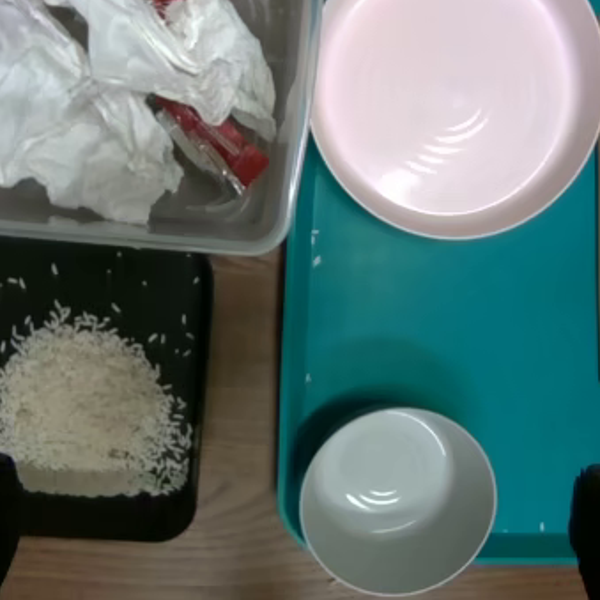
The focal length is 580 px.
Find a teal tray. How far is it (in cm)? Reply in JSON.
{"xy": [445, 326], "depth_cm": 38.5}
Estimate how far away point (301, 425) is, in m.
0.386
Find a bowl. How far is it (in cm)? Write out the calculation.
Location: (397, 487)
Endpoints: (300, 502), (496, 502)
Span in the image = 496 - 300 = 196 px
Actual span ≈ 12.5 cm
Distance = focal length * actual span / span in the image = 580 * 12.5 / 196 = 37.0 cm
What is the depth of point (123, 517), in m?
0.383
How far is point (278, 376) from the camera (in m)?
0.381
